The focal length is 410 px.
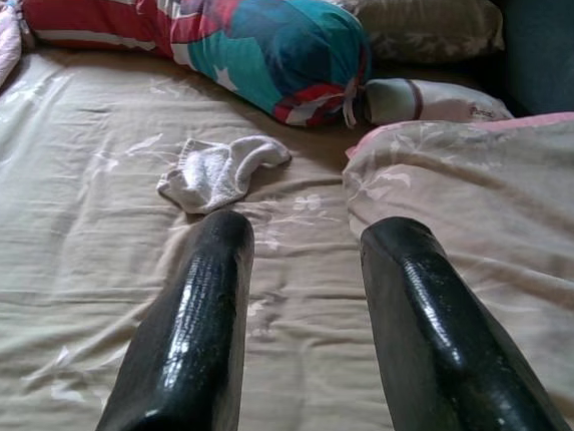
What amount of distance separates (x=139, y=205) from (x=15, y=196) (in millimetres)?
187

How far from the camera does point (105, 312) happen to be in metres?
0.46

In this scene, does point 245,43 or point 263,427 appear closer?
point 263,427

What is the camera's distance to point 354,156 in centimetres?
59.3

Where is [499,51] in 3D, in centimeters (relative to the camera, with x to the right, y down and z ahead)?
(44.1, -34.1, 83.9)

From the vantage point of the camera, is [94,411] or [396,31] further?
[396,31]

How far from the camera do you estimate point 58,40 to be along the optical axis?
0.92 metres

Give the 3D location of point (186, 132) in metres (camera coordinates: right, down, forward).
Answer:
(-0.182, -0.149, 0.721)

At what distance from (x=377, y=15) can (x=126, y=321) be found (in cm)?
71.6

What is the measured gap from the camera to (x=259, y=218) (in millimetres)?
591

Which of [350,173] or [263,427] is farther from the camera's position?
[350,173]

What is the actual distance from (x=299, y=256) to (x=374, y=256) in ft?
1.46

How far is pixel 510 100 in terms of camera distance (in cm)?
82.0

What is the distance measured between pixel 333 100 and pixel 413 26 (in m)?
0.30

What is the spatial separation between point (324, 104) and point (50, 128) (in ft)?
1.62

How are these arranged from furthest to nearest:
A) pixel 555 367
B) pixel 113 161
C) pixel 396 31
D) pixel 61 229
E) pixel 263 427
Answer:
pixel 396 31 → pixel 113 161 → pixel 61 229 → pixel 263 427 → pixel 555 367

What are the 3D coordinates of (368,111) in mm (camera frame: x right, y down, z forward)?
(144, -186, 724)

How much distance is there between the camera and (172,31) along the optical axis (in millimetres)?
799

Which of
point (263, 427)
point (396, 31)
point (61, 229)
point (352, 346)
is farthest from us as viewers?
point (396, 31)

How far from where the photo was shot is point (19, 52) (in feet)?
2.83

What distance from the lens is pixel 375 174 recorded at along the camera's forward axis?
0.54 metres

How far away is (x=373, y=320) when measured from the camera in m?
0.10

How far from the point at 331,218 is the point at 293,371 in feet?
0.78
